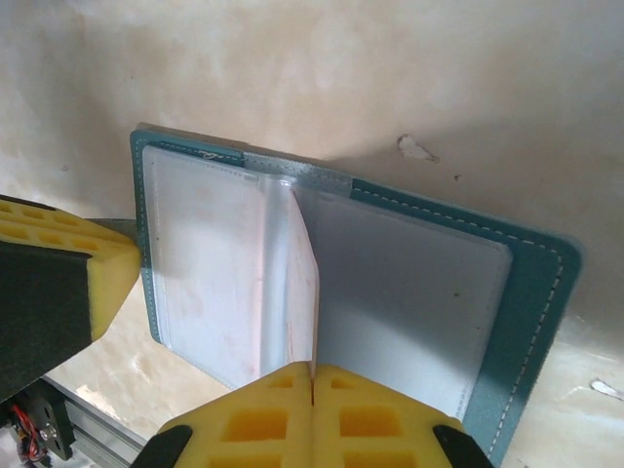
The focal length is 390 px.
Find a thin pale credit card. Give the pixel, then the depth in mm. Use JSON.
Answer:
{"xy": [304, 283], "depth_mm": 124}

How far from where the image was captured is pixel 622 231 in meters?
0.085

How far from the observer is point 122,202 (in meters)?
0.178

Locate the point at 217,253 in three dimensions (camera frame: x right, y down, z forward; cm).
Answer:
(-3.7, 0.6, 14.9)

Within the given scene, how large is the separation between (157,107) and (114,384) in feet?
0.620

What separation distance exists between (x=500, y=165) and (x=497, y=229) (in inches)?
0.63

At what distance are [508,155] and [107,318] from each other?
0.146 m

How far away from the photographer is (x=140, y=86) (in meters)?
0.148

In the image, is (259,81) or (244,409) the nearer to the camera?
(244,409)

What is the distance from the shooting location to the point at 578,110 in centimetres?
8.2

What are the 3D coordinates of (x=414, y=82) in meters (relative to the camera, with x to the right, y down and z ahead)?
(0.026, -0.040, 0.098)

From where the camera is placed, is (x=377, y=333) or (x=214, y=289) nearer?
(x=377, y=333)

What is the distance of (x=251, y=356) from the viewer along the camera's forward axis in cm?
15.7

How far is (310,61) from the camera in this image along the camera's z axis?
0.110 metres

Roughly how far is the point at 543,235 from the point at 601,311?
0.023m

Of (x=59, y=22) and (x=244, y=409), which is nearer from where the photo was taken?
(x=244, y=409)

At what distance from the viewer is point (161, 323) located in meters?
0.183

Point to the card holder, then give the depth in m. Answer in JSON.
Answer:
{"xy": [526, 293], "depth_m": 0.097}

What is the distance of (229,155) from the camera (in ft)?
0.438
